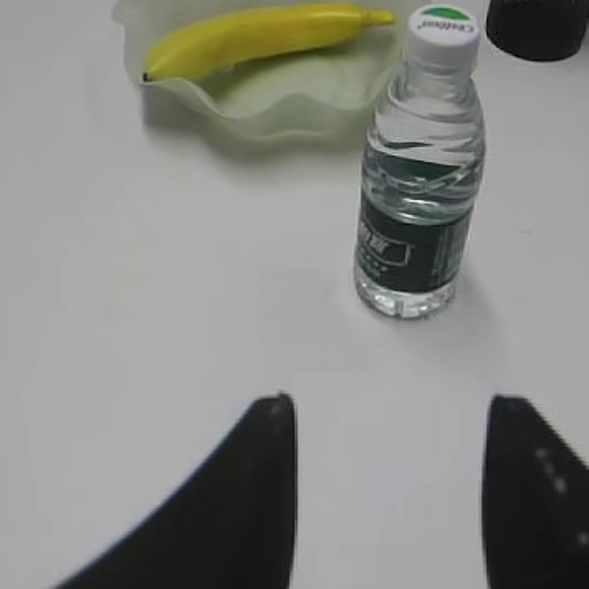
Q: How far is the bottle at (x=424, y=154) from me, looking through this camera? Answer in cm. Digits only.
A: 36.0
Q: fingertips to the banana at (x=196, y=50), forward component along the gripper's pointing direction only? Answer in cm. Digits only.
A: 42.5
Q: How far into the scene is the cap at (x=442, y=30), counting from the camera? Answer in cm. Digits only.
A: 33.7
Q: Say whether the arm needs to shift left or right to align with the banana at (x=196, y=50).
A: left
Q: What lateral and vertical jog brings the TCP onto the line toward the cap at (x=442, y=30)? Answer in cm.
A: right by 2.5, then up by 3.1
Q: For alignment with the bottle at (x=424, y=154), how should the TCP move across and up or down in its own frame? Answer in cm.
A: right by 1.9, then down by 2.3
